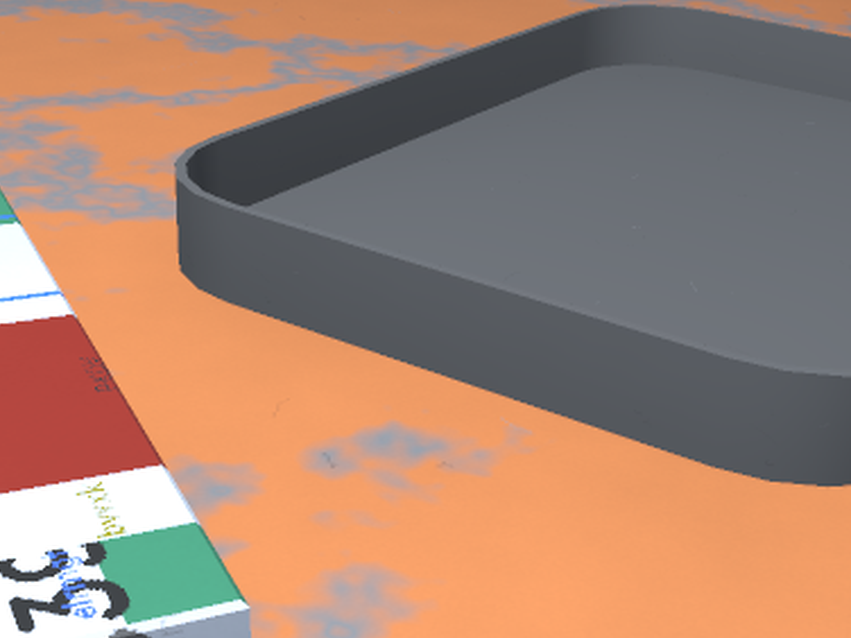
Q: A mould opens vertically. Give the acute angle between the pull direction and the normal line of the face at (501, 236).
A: 0°.
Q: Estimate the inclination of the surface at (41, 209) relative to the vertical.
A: 90°.
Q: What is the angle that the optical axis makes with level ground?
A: 24°.
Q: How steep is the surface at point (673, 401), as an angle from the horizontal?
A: 90°.
